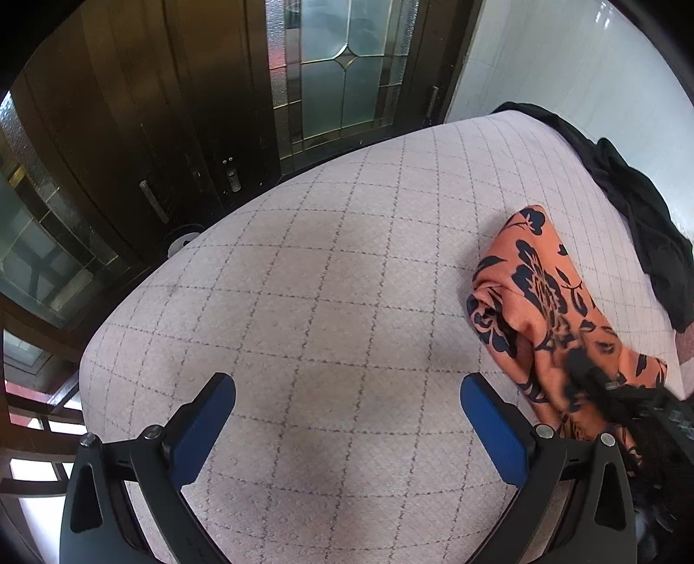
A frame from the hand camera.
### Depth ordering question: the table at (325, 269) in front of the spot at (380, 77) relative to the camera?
Yep

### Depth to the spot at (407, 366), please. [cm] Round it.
14 cm

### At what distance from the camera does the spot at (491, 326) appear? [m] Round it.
0.15 m

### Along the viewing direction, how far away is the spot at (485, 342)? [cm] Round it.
15 cm

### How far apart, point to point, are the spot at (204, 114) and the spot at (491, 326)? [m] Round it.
0.46 m

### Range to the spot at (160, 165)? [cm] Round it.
31 cm

